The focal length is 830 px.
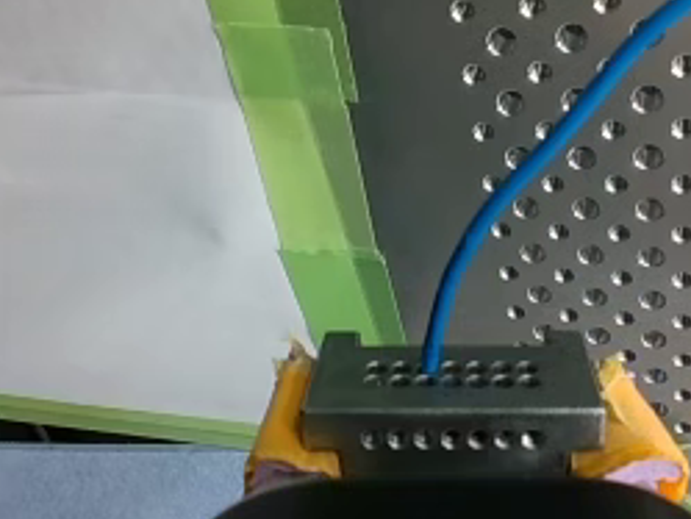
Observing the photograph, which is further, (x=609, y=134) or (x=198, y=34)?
(x=198, y=34)

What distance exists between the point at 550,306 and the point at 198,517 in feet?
0.946

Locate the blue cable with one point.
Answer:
(545, 154)

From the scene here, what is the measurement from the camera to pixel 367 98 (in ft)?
0.889

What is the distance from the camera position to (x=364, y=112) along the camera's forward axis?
0.904 ft

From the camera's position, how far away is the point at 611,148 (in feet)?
0.823

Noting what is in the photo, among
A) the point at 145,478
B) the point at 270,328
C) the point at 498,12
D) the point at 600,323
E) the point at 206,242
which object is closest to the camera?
the point at 498,12

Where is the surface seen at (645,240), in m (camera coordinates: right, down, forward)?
(0.100, -0.007, 0.270)

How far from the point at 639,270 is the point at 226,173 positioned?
0.154 metres

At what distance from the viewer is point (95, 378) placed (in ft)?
1.522

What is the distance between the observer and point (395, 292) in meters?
0.330

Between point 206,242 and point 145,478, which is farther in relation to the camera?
point 145,478

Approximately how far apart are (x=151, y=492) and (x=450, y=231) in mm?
291

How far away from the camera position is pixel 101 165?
0.344m

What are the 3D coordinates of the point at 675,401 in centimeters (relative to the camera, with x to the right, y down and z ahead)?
(13.0, 5.6, 31.7)

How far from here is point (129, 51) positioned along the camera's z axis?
0.298 m

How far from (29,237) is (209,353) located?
0.315ft

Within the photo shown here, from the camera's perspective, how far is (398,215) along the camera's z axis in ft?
0.989
